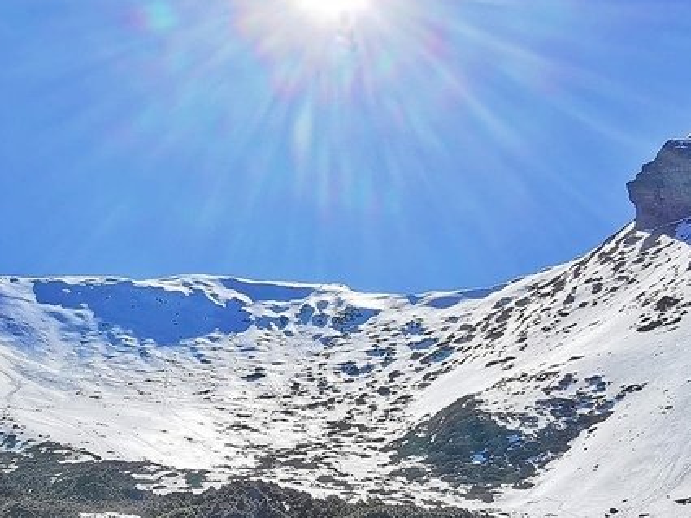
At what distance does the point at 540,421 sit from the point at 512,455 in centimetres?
453

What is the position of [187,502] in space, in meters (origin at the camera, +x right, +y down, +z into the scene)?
(-5.77, 8.85, 28.95)

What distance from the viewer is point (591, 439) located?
1907 inches

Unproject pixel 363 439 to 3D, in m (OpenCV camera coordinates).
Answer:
(1.06, 15.62, 71.98)

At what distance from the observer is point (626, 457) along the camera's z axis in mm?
43287

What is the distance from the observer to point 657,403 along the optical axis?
49.8 m

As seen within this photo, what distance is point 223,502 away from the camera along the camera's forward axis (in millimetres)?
26933

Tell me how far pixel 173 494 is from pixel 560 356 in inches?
1694

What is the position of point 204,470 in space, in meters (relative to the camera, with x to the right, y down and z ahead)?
(-9.85, 14.56, 55.17)

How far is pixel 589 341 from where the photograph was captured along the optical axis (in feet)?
234

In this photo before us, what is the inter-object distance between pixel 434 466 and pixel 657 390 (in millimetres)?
13520

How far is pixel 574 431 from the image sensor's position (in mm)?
51313

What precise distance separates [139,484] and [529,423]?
85.1 feet

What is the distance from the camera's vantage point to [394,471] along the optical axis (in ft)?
179

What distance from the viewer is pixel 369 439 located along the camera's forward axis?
71202 millimetres

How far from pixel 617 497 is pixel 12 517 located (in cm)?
2578

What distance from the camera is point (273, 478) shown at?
51104 millimetres
